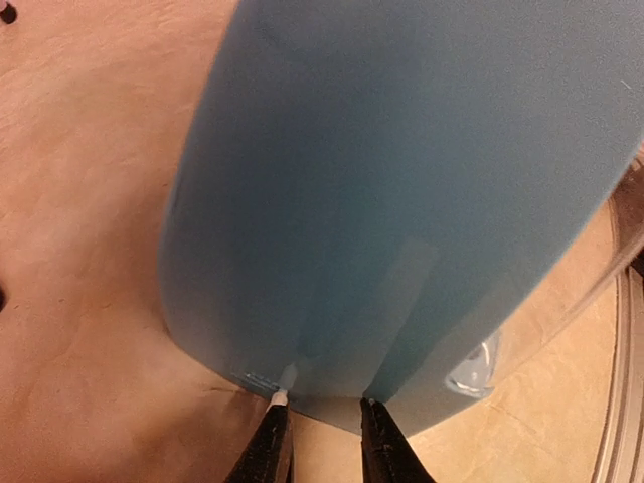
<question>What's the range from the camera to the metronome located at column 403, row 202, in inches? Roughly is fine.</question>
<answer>about 2 inches</answer>
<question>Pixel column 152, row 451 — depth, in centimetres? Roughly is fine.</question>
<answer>about 10 centimetres</answer>
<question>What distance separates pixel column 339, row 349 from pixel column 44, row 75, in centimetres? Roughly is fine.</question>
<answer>about 28 centimetres</answer>
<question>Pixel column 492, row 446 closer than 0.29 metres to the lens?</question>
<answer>yes</answer>
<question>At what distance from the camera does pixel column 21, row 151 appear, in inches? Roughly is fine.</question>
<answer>about 6 inches</answer>
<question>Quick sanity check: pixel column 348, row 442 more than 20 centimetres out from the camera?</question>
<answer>no</answer>
